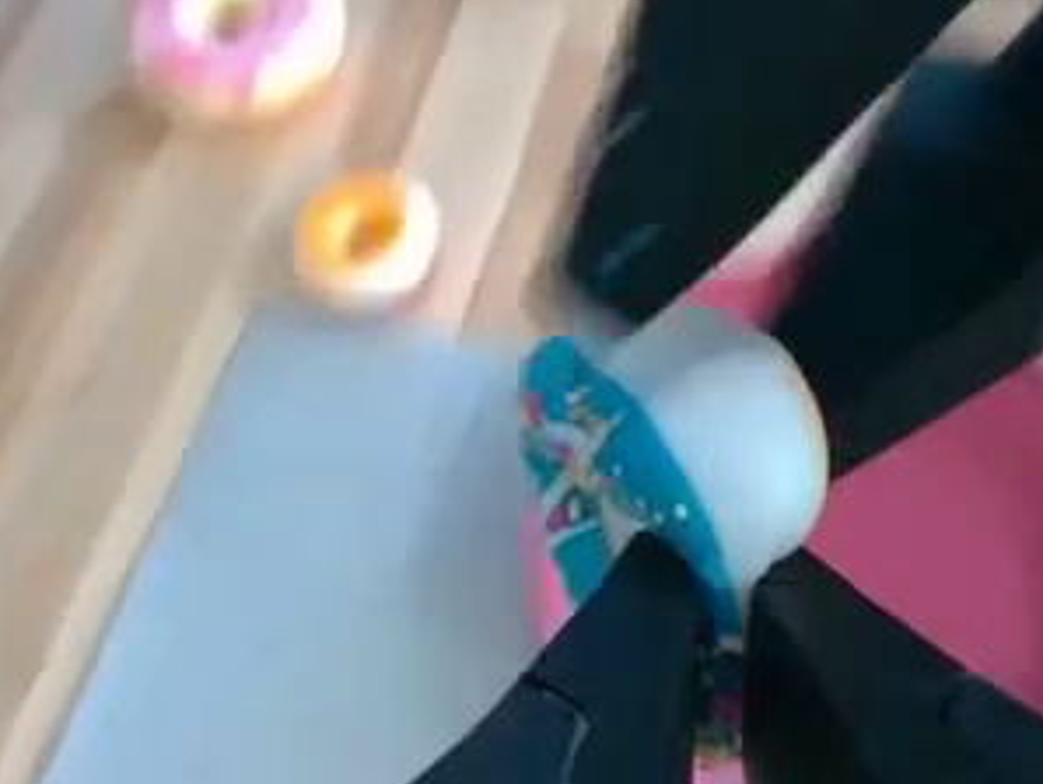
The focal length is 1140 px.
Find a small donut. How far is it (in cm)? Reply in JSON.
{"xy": [246, 8], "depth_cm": 44.7}
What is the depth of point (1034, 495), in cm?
38.2
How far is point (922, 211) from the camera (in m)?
0.122
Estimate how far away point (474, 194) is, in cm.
43.5
